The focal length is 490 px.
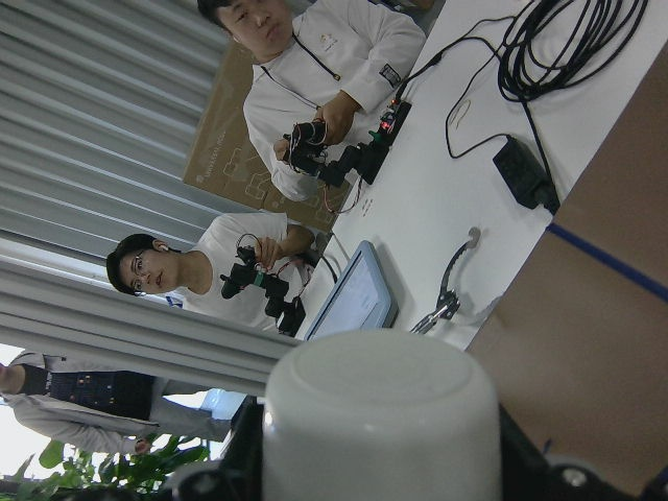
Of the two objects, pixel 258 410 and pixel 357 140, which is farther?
pixel 357 140

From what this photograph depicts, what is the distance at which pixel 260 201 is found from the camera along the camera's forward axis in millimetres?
2961

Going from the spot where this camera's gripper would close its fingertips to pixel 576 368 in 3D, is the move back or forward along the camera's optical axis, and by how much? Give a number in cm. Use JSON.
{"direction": "forward", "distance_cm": 29.0}

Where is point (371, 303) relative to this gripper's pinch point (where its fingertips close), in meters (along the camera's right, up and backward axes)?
(0.052, -0.040, -0.735)

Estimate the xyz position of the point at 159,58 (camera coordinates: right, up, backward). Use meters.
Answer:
(-1.080, 1.170, -2.960)

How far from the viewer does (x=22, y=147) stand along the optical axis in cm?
299.8

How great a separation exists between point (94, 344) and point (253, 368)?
5.70 inches

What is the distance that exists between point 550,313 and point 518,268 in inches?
6.44

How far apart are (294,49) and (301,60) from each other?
3.7 cm

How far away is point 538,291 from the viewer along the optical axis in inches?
20.28

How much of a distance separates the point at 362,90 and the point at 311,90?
18.7 centimetres

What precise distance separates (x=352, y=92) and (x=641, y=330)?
1.02 metres

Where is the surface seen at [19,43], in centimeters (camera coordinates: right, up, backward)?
(-182.3, 119.3, -277.0)

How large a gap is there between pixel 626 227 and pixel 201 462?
0.46 metres

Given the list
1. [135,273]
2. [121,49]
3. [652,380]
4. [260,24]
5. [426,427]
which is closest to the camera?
[426,427]

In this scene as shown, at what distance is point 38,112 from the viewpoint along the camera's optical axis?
9.635 feet

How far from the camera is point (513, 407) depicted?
498 millimetres

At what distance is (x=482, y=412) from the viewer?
11.0 centimetres

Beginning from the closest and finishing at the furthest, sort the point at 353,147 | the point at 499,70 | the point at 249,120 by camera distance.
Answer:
the point at 499,70, the point at 353,147, the point at 249,120

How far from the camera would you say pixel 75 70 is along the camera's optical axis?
113.52 inches

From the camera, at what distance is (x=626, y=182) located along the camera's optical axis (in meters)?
0.46

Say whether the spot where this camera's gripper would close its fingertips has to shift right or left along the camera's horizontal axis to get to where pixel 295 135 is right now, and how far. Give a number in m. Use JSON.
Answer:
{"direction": "left", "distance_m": 0.104}

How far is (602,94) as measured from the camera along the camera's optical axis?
61.8 centimetres

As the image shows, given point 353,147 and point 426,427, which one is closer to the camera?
point 426,427

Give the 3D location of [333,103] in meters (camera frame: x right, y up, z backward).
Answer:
(-0.007, 0.381, -1.259)

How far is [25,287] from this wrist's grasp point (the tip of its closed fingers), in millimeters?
349

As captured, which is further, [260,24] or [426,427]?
[260,24]
